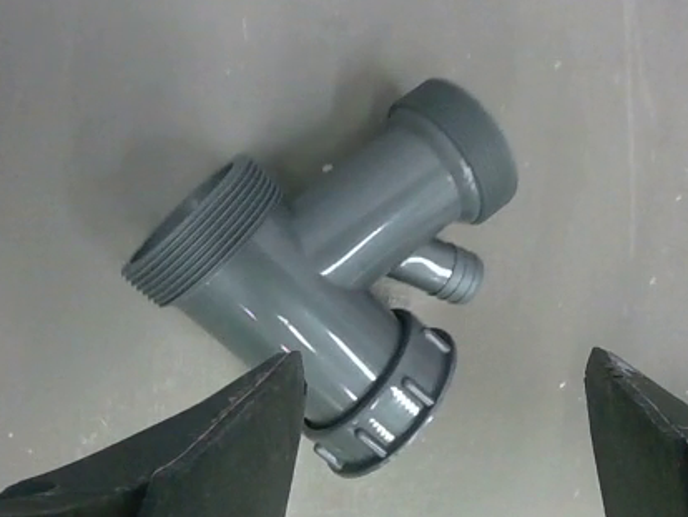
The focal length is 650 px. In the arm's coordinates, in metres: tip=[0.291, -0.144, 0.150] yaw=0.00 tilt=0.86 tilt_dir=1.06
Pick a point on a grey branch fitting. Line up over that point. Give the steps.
Grey branch fitting: pixel (273, 275)
Spot straight below the gripper: (327, 312)
Gap right in the image ≈ -0.018 m
Gap up in the image ≈ 0.014 m
Image right, in the arm's axes = (cos(yaw), sin(yaw)) = (cos(0.00), sin(0.00)) = (1.000, 0.000)
Image up, in the arm's axes = (-sin(yaw), cos(yaw)) = (0.000, 1.000)
Move = gap right × image right + gap up × image up = -0.018 × (1.000, 0.000) + 0.014 × (0.000, 1.000) = (-0.018, 0.014) m
Target = tip + move = (0.291, -0.144) + (-0.018, 0.014) = (0.273, -0.130) m
Length of the move = √((-0.018)² + 0.014²) = 0.023 m
Lined up already (within 0.02 m)? 0.023 ≥ 0.02, so no
